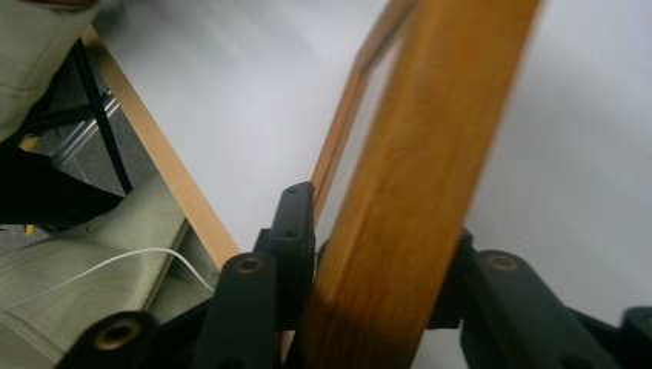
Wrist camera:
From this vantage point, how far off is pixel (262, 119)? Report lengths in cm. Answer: Around 21 centimeters.
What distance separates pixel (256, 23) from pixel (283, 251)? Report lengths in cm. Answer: Around 19 centimeters.
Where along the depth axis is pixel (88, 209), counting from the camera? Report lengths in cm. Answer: Around 45 centimeters.
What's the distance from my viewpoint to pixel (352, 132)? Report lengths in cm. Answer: Around 19 centimeters.
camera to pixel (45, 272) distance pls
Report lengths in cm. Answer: Around 26 centimeters.
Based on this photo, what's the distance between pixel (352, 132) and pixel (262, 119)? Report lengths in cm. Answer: Around 6 centimeters.
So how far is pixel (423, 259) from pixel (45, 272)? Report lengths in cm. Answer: Around 31 centimeters.
